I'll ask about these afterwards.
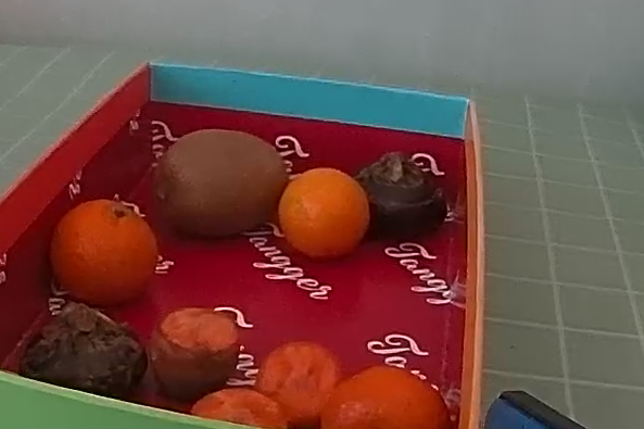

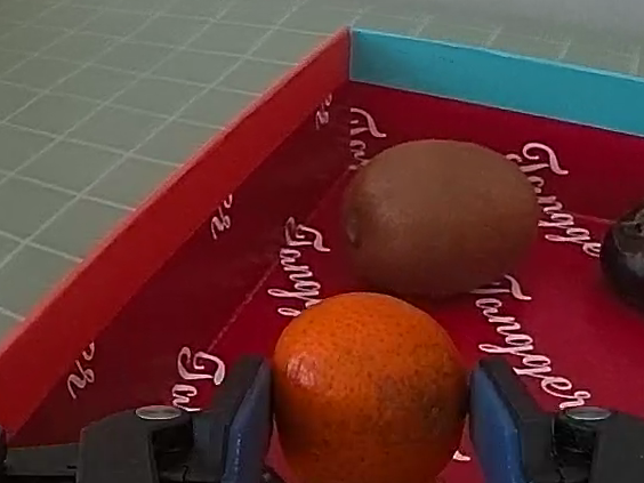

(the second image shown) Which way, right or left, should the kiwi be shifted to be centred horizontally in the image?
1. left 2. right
1
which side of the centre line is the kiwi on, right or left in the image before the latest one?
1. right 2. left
2
